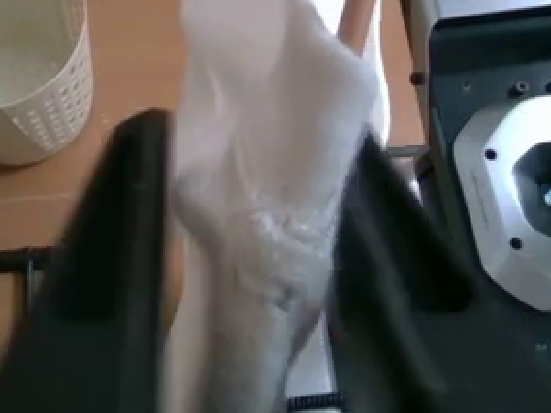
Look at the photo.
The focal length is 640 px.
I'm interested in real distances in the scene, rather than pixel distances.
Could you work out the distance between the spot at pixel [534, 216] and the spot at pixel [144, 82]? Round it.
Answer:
109 cm
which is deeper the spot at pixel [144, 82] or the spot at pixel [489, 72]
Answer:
The spot at pixel [144, 82]
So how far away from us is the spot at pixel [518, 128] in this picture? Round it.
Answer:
45 cm
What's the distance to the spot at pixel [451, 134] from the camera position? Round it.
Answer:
47 cm
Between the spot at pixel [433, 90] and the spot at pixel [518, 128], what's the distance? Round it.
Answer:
7 cm
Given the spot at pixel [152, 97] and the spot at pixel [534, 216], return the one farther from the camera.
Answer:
The spot at pixel [152, 97]
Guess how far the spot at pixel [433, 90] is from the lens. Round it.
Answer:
48 cm
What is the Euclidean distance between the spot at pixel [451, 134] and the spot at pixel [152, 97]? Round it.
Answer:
99 cm
